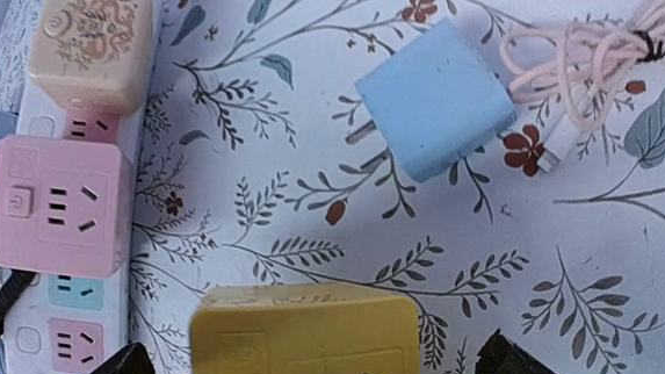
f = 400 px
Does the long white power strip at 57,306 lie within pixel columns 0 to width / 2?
Yes

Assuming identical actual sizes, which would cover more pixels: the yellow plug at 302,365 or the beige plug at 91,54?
The yellow plug

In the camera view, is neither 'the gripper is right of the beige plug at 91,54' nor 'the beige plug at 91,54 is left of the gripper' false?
Yes

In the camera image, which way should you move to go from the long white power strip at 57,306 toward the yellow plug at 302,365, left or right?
Right

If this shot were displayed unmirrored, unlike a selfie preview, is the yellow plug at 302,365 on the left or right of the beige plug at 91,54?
Right

